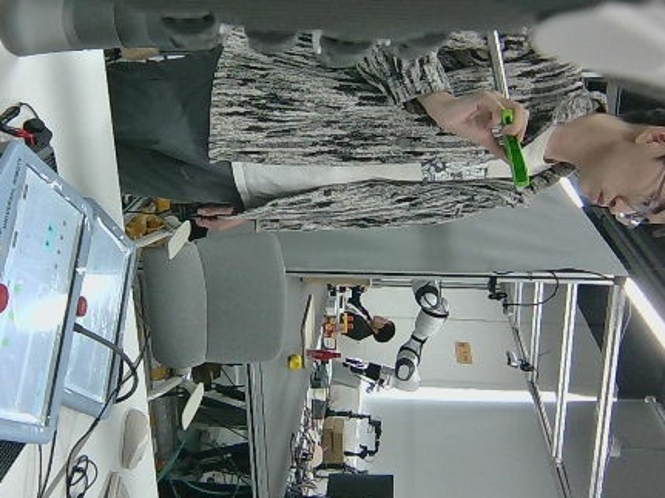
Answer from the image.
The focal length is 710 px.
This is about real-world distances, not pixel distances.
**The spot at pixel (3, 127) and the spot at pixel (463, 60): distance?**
2.5 feet

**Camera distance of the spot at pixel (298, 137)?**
4.4 feet

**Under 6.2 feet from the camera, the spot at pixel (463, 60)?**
yes

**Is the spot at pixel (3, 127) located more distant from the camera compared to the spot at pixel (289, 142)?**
no

